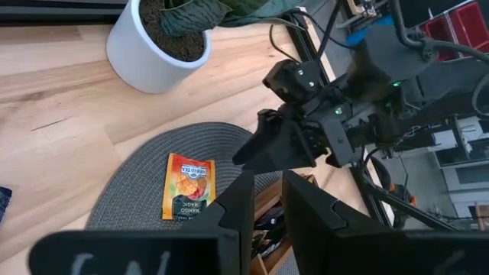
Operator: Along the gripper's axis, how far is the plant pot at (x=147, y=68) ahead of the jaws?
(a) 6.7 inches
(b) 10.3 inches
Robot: (a)
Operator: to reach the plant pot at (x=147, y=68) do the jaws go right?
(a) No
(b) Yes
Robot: (a)
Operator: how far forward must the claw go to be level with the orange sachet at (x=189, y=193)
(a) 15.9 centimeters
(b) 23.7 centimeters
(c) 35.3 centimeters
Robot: (a)
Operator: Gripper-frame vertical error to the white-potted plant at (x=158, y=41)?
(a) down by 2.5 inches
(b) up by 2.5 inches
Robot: (b)
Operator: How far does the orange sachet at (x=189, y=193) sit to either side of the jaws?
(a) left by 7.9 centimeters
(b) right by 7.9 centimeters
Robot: (a)
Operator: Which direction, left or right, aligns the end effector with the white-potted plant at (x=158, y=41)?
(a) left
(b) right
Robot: (a)
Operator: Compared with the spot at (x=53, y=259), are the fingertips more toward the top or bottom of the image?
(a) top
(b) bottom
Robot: (a)
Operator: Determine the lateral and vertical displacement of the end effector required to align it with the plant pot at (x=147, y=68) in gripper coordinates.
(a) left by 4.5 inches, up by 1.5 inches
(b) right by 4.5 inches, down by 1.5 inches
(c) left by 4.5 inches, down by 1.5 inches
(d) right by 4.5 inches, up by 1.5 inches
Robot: (a)
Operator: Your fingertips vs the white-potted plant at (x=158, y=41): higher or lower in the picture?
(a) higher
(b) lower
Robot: (b)
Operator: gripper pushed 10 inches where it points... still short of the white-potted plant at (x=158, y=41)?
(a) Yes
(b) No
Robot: (b)
